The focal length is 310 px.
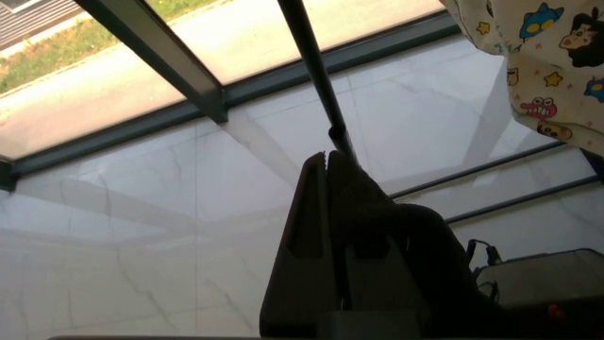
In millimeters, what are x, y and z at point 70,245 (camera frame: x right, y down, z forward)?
(-957, 306, 1264)

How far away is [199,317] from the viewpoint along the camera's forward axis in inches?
42.31

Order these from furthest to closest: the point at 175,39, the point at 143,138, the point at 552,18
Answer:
the point at 143,138 → the point at 175,39 → the point at 552,18

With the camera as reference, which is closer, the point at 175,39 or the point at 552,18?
the point at 552,18

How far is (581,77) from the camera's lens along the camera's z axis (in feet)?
1.486

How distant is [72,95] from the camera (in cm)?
119.5

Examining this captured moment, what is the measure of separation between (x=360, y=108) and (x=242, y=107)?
46.8 cm

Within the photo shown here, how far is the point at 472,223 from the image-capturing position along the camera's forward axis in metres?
0.993

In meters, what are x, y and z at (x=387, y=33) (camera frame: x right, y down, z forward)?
(0.317, -0.507, 1.130)

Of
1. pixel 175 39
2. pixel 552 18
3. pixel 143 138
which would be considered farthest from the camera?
pixel 143 138

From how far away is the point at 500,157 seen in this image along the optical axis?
3.305 feet

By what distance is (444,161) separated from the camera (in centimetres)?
104.5

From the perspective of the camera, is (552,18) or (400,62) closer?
(552,18)

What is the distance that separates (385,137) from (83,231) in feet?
4.175

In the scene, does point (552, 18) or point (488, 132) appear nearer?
point (552, 18)

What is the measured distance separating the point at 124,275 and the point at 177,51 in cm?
85.5

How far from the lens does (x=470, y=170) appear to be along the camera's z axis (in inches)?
40.03

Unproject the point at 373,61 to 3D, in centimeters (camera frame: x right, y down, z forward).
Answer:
(27.4, -41.6, 117.1)

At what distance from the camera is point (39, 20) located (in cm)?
90.1

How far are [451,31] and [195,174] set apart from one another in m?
1.108

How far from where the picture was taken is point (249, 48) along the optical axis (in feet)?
3.794

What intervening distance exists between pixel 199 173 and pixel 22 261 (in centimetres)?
87.4

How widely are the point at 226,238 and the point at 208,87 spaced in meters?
0.554
